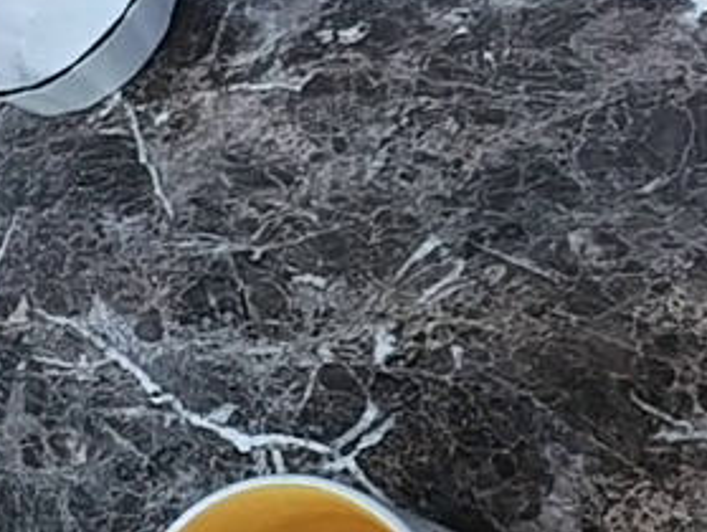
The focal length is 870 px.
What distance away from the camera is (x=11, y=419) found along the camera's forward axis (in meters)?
0.401

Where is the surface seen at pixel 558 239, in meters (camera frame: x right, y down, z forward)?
(0.082, -0.010, 0.339)

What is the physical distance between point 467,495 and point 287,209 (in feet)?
0.504

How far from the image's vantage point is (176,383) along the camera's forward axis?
0.376 m

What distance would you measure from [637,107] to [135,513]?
27.5 cm

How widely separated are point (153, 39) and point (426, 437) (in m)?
0.265

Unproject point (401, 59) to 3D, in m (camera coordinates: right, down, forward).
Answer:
(0.023, -0.098, 0.404)

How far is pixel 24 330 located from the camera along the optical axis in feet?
1.378

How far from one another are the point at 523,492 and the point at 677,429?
6.0 cm

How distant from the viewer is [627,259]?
0.325m

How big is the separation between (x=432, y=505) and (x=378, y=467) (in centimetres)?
2.6

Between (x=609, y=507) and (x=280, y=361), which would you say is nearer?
(x=609, y=507)

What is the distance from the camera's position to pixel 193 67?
45.1 cm

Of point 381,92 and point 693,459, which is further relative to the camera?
point 381,92

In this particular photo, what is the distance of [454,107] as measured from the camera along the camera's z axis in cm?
38.1

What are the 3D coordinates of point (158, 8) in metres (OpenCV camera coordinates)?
(-0.106, -0.137, 0.446)

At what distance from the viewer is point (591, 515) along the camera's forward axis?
0.960ft

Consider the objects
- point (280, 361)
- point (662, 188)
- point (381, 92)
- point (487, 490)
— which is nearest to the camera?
point (487, 490)

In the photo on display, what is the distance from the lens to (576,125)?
356 millimetres

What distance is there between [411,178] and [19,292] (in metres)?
0.215

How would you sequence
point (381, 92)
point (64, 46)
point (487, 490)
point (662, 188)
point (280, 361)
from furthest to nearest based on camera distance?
1. point (64, 46)
2. point (381, 92)
3. point (280, 361)
4. point (662, 188)
5. point (487, 490)

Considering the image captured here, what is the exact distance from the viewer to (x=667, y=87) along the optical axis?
34.8cm

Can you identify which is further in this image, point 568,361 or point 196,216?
point 196,216
